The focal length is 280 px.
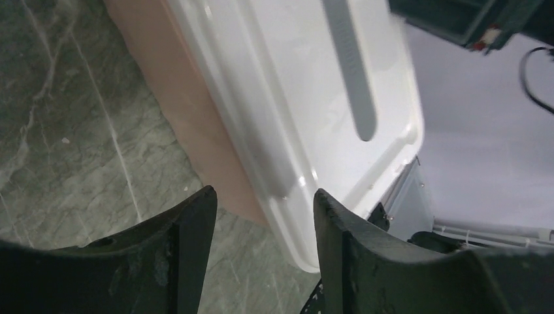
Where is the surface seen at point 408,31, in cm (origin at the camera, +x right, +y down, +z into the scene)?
(23.0, -22.2, 48.6)

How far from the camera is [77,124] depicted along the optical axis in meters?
0.223

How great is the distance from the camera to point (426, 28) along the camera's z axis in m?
0.221

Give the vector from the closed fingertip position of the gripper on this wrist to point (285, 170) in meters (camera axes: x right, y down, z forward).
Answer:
(0.011, -0.011, 0.013)

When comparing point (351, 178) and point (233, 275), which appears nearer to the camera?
point (351, 178)

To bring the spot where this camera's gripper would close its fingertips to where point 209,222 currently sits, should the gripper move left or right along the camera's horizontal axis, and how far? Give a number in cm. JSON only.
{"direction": "left", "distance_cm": 2.6}

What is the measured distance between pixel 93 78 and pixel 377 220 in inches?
18.96

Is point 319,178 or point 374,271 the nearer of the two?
point 374,271

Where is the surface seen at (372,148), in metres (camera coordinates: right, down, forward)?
(0.079, -0.008, 0.231)

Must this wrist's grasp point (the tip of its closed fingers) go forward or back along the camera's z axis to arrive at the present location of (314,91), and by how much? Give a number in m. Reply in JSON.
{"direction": "forward", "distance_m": 0.031}

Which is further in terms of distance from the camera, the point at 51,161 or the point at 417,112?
the point at 417,112

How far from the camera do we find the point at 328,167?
7.57 inches

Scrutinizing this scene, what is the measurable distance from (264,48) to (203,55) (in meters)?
0.035

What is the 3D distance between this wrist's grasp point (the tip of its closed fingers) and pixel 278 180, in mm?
15

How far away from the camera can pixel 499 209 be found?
60.7 centimetres

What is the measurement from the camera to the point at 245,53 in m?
0.143

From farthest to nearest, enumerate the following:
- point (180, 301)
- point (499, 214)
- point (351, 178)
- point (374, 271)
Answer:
point (499, 214), point (351, 178), point (180, 301), point (374, 271)

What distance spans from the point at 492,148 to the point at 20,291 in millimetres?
665

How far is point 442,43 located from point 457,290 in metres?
0.538

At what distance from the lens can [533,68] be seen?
415 mm

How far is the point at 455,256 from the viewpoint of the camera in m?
0.038

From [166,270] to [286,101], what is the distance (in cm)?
11.2

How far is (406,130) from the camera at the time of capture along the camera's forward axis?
270mm

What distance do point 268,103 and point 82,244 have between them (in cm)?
19.7

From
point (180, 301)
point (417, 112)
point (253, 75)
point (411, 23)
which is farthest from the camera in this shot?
point (417, 112)

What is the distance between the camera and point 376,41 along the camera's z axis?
0.739 ft

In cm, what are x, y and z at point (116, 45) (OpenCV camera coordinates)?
(-13.8, -9.8, 24.1)
